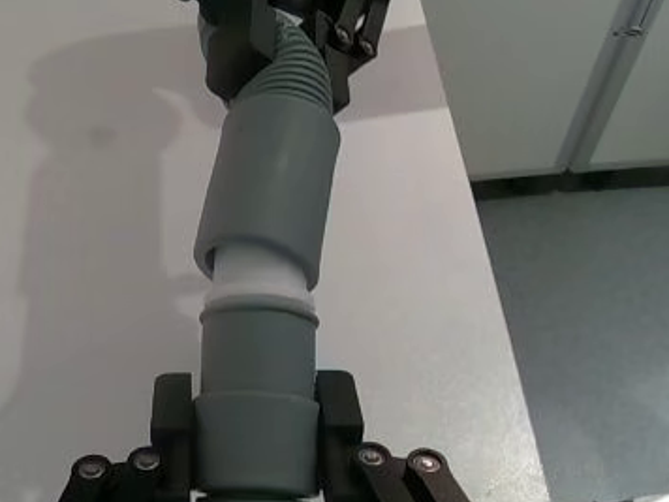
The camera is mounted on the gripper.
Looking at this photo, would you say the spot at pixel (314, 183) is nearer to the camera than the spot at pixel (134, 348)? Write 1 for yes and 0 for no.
1

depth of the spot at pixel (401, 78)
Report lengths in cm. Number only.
47.8

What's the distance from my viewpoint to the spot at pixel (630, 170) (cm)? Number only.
172.2

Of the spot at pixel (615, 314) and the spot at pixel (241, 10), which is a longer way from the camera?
spot at pixel (615, 314)

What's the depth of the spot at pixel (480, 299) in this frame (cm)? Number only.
36.7

